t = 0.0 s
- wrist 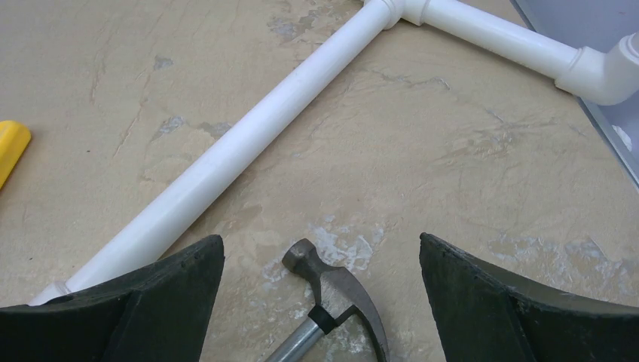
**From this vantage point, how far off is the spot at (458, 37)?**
approximately 29.7cm

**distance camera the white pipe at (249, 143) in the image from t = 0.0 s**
approximately 20.9cm

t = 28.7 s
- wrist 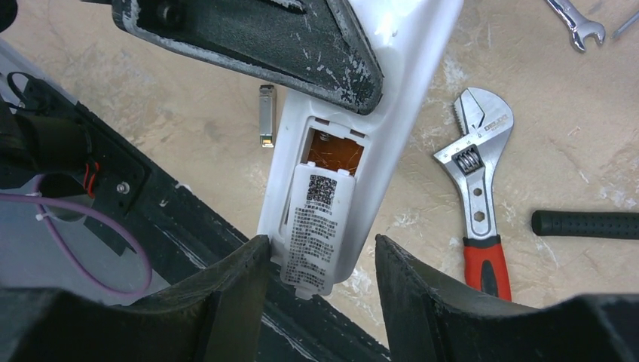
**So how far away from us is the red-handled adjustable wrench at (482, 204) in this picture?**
approximately 27.1cm

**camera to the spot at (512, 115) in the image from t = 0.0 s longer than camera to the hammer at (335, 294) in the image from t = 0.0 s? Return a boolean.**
true

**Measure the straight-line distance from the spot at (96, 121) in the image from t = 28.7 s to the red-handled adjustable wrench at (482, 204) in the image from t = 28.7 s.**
approximately 42.7cm

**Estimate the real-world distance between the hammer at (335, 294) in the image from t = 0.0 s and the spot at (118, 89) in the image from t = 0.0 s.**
approximately 23.4cm

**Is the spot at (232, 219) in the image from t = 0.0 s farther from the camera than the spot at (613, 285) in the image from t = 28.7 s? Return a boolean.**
false

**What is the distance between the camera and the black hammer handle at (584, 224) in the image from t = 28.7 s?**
approximately 24.8cm

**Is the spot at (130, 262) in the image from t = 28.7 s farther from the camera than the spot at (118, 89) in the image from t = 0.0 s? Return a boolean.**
true

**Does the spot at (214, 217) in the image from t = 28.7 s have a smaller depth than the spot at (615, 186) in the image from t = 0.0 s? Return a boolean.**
false

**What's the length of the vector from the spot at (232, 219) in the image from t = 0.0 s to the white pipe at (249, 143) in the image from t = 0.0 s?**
approximately 5.0cm

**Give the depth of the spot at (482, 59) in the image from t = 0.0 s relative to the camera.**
approximately 28.5cm

